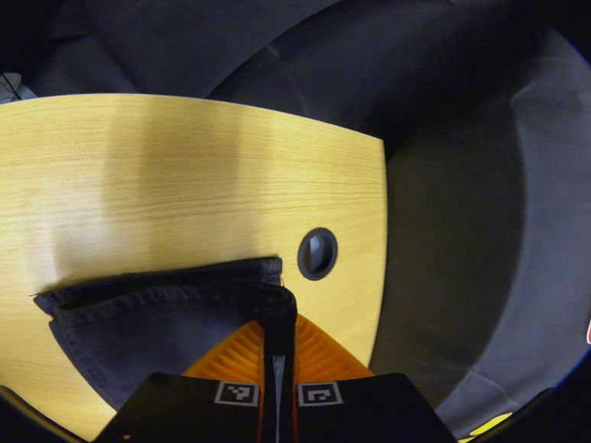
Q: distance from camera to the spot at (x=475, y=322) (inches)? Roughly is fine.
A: The spot at (x=475, y=322) sits about 7in away.
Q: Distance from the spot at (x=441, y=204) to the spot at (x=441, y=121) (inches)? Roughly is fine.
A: Approximately 4in.
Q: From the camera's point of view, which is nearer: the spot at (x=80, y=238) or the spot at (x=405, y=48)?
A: the spot at (x=80, y=238)
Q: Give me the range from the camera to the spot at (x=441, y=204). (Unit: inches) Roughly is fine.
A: It's roughly 9in from the lens.
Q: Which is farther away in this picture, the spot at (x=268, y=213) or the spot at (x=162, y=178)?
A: That would be the spot at (x=268, y=213).
